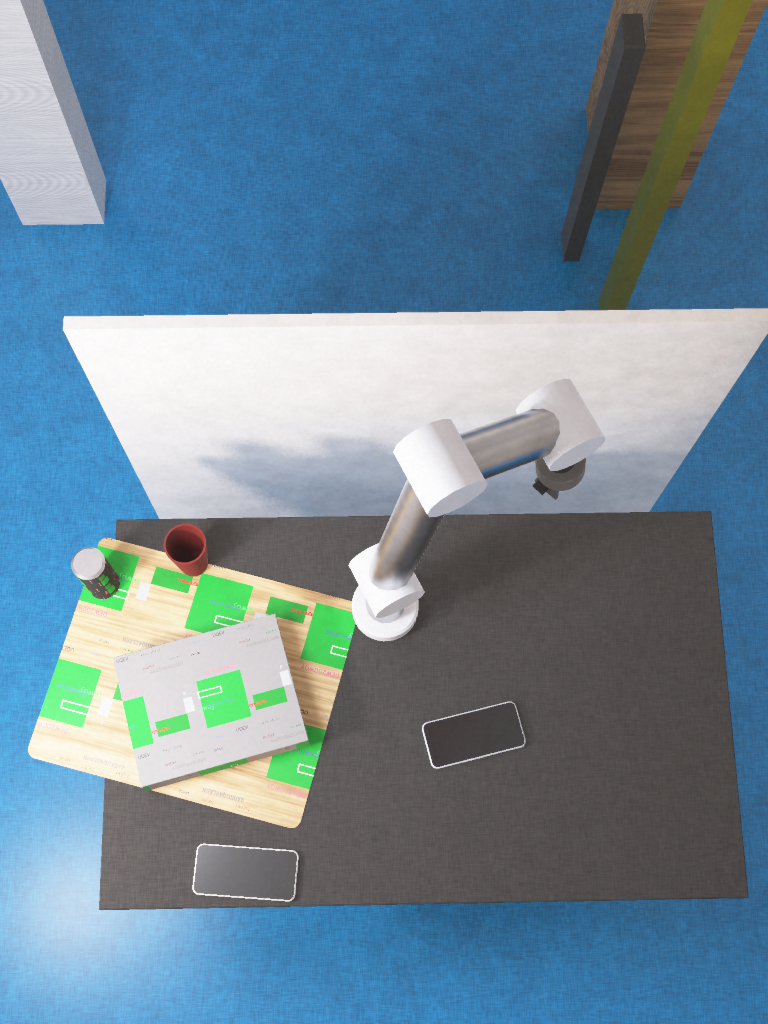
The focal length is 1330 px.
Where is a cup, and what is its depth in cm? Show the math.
Pixel: (187, 549)
Endpoints: (170, 530), (206, 566)
Size in the image = √((206 − 170)² + (566 − 530)²) = 51 px
True size ≈ 8.5 cm
Depth = focal length × true size ÷ size in the image = 1330 × 8.5 ÷ 51 = 221.7 cm
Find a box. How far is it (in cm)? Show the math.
Pixel: (210, 702)
Endpoints: (128, 724), (292, 680)
Size in the image = √((292 − 128)² + (724 − 680)²) = 170 px
True size ≈ 26.2 cm
Depth = focal length × true size ÷ size in the image = 1330 × 26.2 ÷ 170 = 205.0 cm
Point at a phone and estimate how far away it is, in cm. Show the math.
Pixel: (473, 735)
Endpoints: (427, 746), (520, 722)
Size in the image = √((520 − 427)² + (746 − 722)²) = 96 px
True size ≈ 15.3 cm
Depth = focal length × true size ÷ size in the image = 1330 × 15.3 ÷ 96 = 212.0 cm
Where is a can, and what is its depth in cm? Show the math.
Pixel: (95, 572)
Endpoints: (82, 582), (109, 563)
Size in the image = √((109 − 82)² + (582 − 563)²) = 33 px
True size ≈ 5.2 cm
Depth = focal length × true size ÷ size in the image = 1330 × 5.2 ÷ 33 = 209.6 cm
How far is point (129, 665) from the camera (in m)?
2.084
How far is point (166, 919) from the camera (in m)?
2.655
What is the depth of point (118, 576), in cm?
218.0
